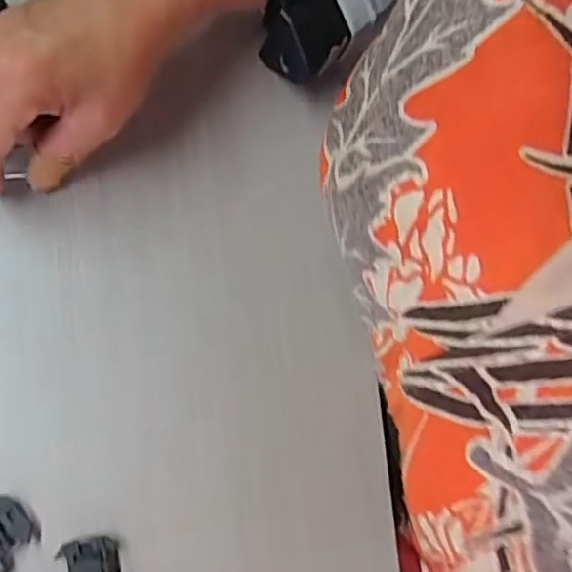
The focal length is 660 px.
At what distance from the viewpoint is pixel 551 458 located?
8.12 inches

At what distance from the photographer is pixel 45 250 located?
33.1cm

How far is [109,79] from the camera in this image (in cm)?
28.6

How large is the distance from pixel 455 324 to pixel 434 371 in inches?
0.82

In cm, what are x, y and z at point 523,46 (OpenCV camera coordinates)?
(6.8, -7.1, 21.3)

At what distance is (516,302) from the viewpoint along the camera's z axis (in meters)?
0.212

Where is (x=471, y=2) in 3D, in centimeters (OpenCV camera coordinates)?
(5.8, -9.2, 23.2)

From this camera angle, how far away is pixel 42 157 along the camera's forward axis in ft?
1.011

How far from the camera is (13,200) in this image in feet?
1.072

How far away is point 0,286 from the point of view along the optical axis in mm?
322

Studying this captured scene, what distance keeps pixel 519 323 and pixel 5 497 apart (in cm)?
22.7

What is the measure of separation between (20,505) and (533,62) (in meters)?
0.265

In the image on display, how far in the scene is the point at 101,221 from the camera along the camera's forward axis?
0.337 meters

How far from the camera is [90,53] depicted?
0.279m

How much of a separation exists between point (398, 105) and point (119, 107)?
4.99 inches

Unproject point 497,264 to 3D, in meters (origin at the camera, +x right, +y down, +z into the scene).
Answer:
(0.063, -0.006, 0.219)
